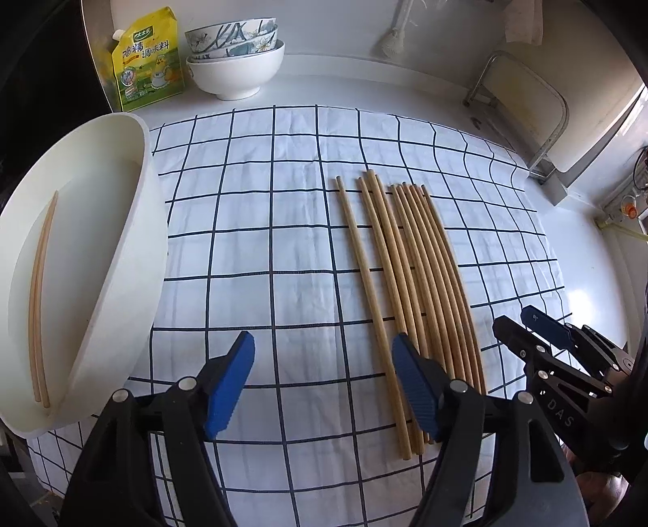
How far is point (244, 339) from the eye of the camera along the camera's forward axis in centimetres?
11.0

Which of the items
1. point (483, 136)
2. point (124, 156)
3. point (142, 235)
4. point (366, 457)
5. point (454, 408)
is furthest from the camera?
point (483, 136)

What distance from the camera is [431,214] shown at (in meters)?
0.217

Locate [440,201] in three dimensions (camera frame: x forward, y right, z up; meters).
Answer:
(0.231, 0.122, 0.074)

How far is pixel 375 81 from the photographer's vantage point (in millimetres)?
345

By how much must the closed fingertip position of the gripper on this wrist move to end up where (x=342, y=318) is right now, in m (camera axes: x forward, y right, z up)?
(0.041, 0.013, 0.002)

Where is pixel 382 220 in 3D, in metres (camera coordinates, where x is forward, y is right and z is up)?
(0.206, 0.050, 0.044)

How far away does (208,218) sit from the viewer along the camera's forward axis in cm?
19.0

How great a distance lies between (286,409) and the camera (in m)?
0.142

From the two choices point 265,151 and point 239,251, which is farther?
point 265,151

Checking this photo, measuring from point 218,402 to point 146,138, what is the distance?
16.7 cm

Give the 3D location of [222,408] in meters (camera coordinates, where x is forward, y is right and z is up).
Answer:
(0.073, -0.036, -0.048)

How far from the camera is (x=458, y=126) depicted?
0.323m

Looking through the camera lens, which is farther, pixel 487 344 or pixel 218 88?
pixel 218 88

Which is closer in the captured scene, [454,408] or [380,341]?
[454,408]

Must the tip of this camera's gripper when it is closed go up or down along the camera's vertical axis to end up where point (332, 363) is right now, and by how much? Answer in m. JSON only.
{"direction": "down", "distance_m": 0.026}

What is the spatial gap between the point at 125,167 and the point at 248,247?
0.168 m

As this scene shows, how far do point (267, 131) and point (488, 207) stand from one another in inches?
10.48

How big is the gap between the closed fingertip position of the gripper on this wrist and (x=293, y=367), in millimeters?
41

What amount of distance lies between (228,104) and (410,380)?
372 millimetres

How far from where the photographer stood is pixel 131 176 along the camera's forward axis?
172 millimetres

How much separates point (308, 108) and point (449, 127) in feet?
0.599

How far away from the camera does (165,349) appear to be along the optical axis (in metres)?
0.145

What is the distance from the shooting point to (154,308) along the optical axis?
0.141 metres

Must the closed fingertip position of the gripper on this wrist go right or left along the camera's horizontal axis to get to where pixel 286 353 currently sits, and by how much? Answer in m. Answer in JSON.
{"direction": "left", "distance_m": 0.024}

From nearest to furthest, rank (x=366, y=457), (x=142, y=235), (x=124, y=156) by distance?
(x=142, y=235)
(x=366, y=457)
(x=124, y=156)

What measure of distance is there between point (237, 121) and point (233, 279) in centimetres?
18.5
